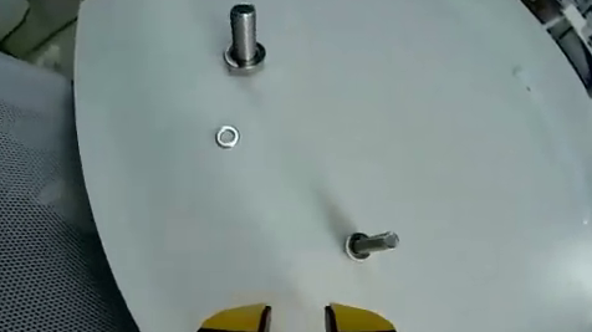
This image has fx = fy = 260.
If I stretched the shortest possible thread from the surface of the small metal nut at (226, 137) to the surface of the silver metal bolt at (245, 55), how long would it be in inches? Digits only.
2.0
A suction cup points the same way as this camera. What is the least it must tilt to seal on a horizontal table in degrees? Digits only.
21
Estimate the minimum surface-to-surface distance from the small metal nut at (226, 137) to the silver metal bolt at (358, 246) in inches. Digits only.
4.3
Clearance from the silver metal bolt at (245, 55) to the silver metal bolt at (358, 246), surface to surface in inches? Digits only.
6.0
